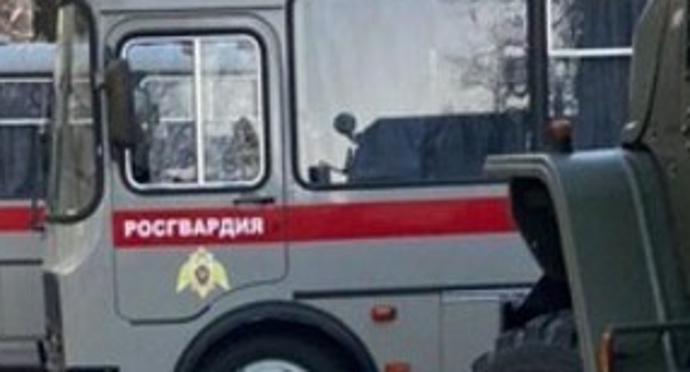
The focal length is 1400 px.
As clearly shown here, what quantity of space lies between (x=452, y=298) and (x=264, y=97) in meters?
1.44

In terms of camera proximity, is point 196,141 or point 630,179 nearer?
point 630,179

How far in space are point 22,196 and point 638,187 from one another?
8523 millimetres

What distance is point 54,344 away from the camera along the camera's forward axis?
7428 mm

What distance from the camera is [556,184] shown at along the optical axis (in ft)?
13.7

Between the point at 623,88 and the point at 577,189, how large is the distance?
3.65 m

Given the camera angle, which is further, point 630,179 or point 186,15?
point 186,15

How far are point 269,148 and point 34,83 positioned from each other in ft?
17.8

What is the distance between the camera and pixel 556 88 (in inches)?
299

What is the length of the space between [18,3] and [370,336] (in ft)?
144

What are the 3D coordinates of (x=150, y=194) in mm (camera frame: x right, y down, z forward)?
(-1008, 44, 7208)

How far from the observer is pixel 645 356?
12.3 ft

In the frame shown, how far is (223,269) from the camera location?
7.26 metres

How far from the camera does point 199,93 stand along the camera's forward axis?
729 cm

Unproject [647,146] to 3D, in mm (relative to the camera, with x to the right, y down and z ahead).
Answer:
(892, -117, 4172)

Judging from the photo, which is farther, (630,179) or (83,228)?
(83,228)

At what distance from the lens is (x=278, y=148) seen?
7.33m

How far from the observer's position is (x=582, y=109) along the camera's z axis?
762 centimetres

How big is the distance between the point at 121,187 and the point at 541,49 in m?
2.36

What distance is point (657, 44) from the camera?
13.7 feet

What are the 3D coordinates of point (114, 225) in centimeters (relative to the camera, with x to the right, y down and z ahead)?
(-119, 21, 716)
